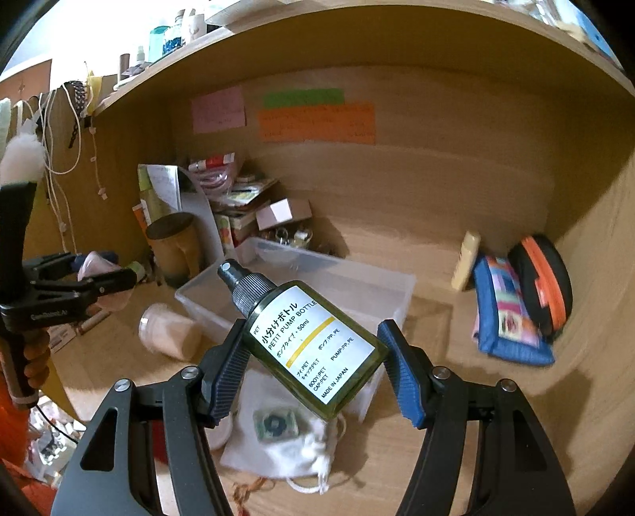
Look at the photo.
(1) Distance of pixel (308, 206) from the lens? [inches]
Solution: The depth is 17.4 in.
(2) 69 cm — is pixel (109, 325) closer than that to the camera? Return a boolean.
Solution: true
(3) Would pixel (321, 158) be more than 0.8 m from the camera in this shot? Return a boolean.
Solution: false
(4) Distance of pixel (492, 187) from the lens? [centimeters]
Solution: About 29.2 cm.
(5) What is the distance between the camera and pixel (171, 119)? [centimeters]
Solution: It's 44.5 cm away.
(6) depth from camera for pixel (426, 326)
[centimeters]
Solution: Estimated at 30.9 cm.
